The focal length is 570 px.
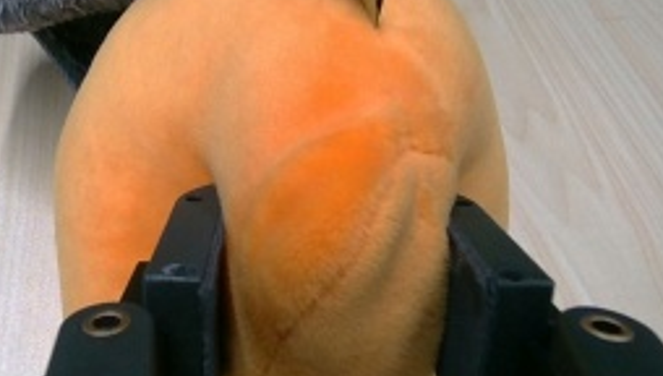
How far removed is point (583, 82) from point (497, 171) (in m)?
0.188

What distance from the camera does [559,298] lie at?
21.2 centimetres

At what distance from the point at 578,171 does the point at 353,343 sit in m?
0.200

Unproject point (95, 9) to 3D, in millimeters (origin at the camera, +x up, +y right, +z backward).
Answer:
(54, -71, -163)

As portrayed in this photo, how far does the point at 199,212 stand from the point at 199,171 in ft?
0.036

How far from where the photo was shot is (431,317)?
86mm

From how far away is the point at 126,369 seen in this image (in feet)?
0.190

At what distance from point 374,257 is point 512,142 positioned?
193mm

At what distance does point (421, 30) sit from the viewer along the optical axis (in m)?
0.092

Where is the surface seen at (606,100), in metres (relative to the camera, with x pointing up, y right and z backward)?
(0.041, 0.128, -0.283)

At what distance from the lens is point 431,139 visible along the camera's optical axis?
3.37 inches

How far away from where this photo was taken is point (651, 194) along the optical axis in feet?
0.826

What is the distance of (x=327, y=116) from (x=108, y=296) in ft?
0.190

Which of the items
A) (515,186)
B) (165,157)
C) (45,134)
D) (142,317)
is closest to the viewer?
(142,317)

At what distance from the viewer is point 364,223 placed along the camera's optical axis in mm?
77

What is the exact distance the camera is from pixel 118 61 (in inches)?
4.27

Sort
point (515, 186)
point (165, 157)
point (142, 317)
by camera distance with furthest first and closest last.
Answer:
point (515, 186) → point (165, 157) → point (142, 317)

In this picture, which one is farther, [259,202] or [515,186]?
[515,186]

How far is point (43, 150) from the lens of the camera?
0.204 meters

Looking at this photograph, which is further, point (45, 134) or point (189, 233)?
point (45, 134)

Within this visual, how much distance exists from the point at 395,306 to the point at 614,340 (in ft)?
0.088

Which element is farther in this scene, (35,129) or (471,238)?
(35,129)

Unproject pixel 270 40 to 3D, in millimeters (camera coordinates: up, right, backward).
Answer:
(23, -10, -87)
